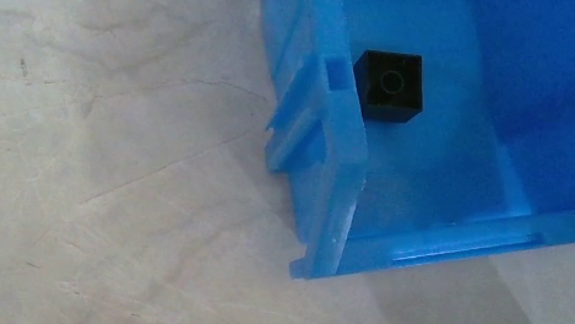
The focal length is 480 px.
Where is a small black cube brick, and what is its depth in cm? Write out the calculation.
Position in the image: (388, 76)
Opposite edges: (388, 53), (388, 120)
Apparent size = 120 - 53 = 67 px
Physical size: about 3.5 cm
Distance = focal length * physical size / apparent size = 480 * 3.5 / 67 = 25.1 cm
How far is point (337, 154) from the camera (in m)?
0.16
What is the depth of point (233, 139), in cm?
26.9
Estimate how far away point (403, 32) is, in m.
0.29
